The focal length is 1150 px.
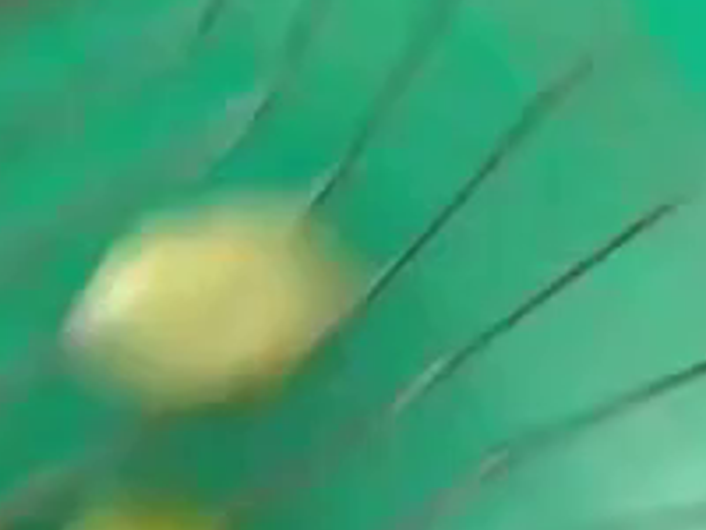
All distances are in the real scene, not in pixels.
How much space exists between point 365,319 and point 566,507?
72 millimetres

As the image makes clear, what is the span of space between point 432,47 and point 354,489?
0.392 ft

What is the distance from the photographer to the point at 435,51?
0.315m

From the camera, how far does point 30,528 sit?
289 millimetres

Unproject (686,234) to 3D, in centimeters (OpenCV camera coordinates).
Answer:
(9.1, -0.8, 30.7)

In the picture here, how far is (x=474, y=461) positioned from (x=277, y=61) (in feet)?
0.384

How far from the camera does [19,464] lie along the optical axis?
29.3 centimetres

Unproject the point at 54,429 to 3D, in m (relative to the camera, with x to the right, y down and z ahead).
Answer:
(-0.074, 0.042, 0.295)

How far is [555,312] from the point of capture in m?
0.302

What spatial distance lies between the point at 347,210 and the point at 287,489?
7.4 centimetres

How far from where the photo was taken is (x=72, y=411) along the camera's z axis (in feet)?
0.970

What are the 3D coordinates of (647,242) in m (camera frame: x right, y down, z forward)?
(0.080, -0.006, 0.306)

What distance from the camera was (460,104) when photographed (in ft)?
1.024

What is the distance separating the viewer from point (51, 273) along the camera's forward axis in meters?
0.301

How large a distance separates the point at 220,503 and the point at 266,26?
0.125m

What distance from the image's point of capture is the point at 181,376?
0.875ft

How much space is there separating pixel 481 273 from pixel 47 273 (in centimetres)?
11.1

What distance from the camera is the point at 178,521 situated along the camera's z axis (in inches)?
10.37
